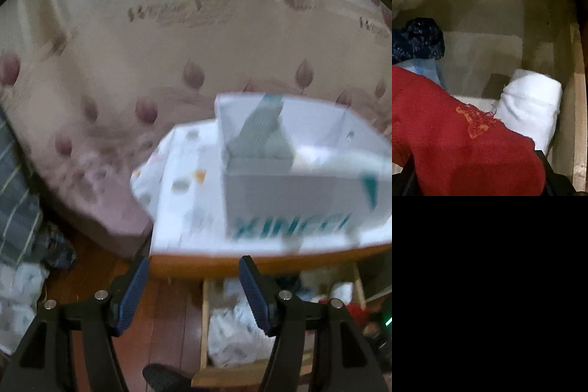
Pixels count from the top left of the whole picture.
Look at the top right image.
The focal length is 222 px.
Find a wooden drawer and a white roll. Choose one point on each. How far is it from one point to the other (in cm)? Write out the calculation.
Wooden drawer: pixel (577, 105), depth: about 15.2 cm
White roll: pixel (532, 105), depth: about 17.3 cm
Offset in the image plane: about 3.0 cm
Depth offset = 17.3 - 15.2 = 2.1 cm
Straight-line distance = sqrt(offset in the image plane^2 + depth offset^2) = sqrt(3.0^2 + 2.1^2) = 3.7 cm
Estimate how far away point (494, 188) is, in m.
0.081
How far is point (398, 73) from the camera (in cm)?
12.6
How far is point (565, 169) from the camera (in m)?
0.152
